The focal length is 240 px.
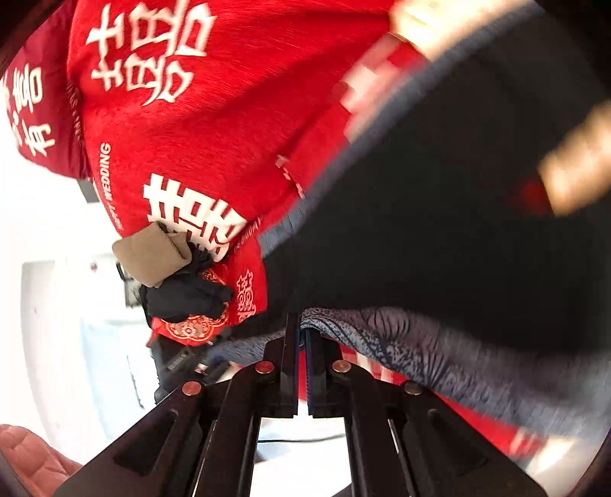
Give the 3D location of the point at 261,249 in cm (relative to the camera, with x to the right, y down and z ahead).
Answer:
(-9.0, -2.5, 55.8)

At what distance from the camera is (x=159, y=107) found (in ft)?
1.008

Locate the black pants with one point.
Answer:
(439, 229)

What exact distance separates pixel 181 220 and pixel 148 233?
0.172 m

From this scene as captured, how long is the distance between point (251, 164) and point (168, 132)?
0.636 feet

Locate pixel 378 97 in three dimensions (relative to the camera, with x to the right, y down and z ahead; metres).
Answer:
(0.095, -0.196, 0.221)

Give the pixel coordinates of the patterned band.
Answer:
[401,340]

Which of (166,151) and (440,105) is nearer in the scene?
(440,105)

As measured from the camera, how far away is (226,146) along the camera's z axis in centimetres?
40.8

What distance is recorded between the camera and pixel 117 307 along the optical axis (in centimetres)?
265.3

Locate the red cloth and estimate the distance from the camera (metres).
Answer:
(229,96), 0.296 metres

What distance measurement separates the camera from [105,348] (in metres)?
2.450

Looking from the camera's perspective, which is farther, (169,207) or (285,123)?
(169,207)

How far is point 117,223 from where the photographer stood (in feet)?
2.290

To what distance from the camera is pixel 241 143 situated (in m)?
0.399

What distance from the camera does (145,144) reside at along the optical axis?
0.391 m

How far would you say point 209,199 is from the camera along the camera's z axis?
566mm

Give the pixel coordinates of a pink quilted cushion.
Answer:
(23,451)

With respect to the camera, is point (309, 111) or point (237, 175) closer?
point (309, 111)

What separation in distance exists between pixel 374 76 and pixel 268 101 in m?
0.170

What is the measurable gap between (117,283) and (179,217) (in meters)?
2.921
